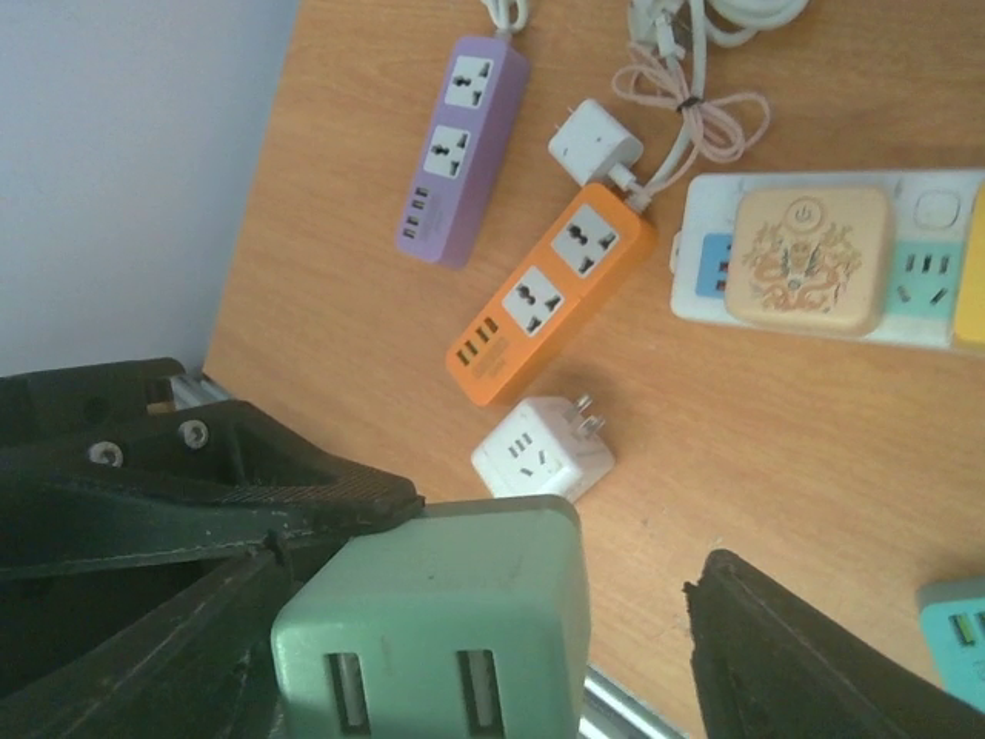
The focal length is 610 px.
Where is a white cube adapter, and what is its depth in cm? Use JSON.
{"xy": [542, 450], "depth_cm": 34.4}
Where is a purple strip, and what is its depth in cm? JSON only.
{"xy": [462, 147], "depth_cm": 42.2}
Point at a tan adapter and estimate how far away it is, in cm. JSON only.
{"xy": [811, 257], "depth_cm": 24.1}
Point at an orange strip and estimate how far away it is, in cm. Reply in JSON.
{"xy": [551, 293], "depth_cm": 37.5}
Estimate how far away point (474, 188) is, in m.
0.43
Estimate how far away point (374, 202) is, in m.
0.51
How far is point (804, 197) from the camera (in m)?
0.24
